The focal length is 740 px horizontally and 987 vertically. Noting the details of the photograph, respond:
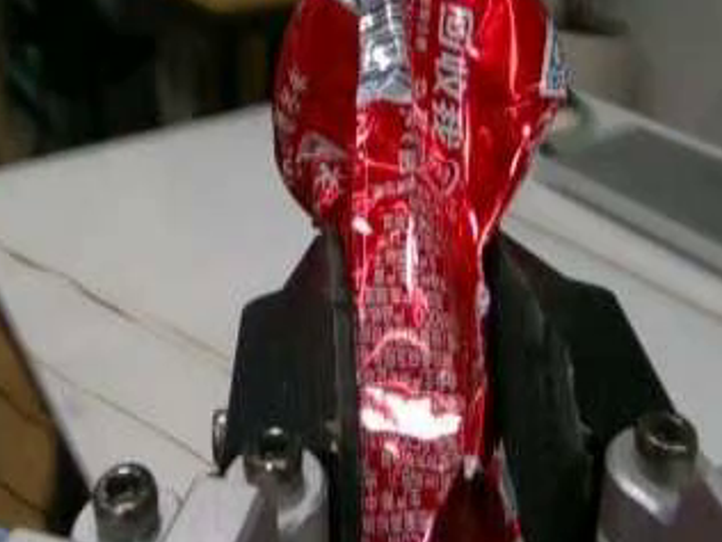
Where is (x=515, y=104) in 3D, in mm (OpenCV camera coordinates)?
(25, -20, 120)

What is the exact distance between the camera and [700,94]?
2.612 metres

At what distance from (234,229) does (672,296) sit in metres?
0.381

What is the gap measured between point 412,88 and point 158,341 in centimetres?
45.0

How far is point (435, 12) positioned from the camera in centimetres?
12.3

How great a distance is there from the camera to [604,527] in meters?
0.091

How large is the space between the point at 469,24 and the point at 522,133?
0.016 m

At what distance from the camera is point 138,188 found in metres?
0.733

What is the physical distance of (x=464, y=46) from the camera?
12.1 centimetres

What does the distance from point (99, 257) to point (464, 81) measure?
56.5 cm

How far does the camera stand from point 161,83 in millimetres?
2450

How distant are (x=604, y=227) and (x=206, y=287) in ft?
1.229

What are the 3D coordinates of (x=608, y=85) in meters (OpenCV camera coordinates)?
(0.846, -0.474, 2.548)

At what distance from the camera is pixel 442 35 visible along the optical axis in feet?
0.400

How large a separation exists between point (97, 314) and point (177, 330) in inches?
2.68

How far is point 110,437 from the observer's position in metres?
0.458

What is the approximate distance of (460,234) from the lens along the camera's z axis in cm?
11.4

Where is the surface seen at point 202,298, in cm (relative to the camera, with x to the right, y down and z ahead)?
(-12.6, 1.6, 58.4)
